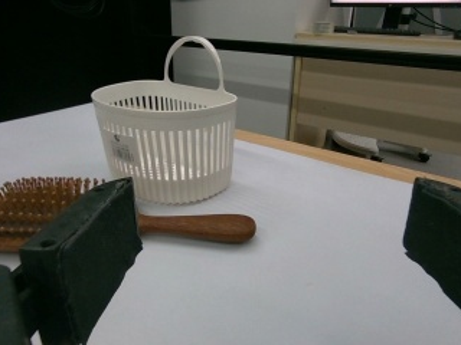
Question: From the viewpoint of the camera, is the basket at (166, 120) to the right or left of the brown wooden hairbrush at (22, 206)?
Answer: Right.

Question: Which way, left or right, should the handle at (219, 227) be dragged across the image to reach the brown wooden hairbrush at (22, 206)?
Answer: Left.

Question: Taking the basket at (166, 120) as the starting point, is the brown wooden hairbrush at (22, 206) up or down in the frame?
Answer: Down.

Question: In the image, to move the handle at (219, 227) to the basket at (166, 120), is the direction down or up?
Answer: Up.

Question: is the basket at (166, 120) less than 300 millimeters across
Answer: Yes.

